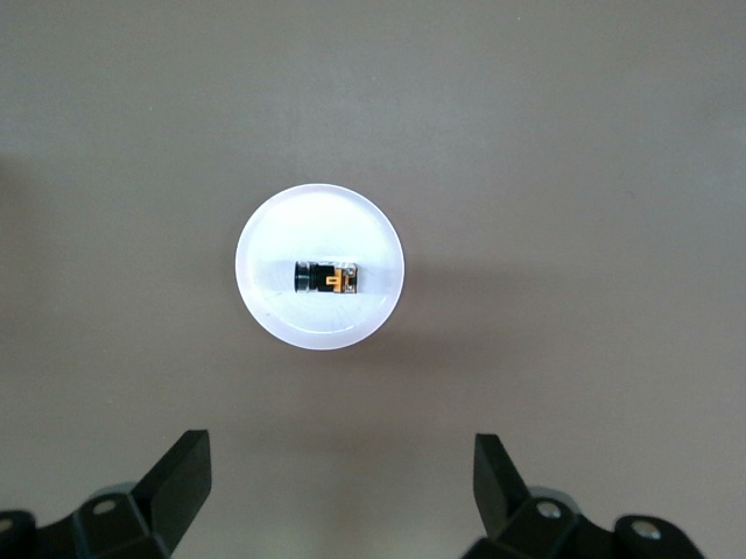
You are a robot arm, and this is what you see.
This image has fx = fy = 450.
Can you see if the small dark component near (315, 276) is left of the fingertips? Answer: Yes.
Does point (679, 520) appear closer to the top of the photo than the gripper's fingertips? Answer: No.
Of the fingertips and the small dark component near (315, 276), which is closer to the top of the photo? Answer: The small dark component near (315, 276).
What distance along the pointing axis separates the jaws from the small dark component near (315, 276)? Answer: Roughly 324mm.
